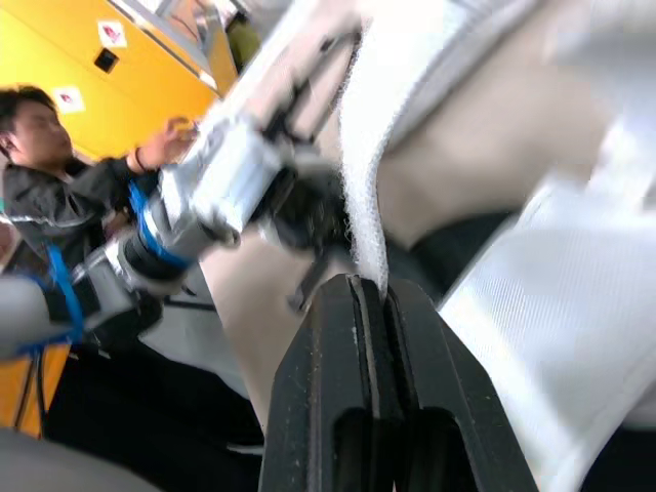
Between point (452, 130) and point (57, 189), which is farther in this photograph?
point (57, 189)

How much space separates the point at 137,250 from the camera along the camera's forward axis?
30.4 cm

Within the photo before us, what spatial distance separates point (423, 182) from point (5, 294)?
1.025 feet

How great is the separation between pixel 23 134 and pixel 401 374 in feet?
4.165

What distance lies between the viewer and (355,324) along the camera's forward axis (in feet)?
0.227

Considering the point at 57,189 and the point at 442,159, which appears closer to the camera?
the point at 442,159

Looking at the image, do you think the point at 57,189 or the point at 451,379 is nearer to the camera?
the point at 451,379

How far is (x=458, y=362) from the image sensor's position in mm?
66

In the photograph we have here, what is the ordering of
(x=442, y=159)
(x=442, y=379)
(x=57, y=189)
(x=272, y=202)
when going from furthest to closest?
(x=57, y=189) > (x=442, y=159) > (x=272, y=202) > (x=442, y=379)

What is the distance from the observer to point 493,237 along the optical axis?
19.8 cm

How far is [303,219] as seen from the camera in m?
0.215

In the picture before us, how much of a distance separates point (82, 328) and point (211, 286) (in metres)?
0.146

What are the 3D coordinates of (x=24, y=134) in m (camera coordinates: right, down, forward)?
(-0.778, -0.287, 1.007)

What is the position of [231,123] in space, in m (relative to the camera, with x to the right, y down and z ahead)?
(-0.045, -0.057, 0.183)

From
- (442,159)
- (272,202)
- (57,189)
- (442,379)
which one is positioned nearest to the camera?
(442,379)

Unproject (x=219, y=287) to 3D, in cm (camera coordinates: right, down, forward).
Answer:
(-11.8, 4.3, 42.8)

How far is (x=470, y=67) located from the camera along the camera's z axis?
1.008 feet

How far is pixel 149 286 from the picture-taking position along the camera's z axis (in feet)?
1.053

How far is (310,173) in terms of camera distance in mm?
219

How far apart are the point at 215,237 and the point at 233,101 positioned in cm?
58.1

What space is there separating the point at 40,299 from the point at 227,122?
0.722 ft

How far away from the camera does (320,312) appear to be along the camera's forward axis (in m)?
0.073

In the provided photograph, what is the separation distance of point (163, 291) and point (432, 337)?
310 millimetres
